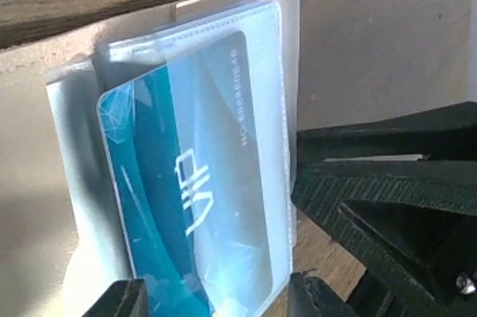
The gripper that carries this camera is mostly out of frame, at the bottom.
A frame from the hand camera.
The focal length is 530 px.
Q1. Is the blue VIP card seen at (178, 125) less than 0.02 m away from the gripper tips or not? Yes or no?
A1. no

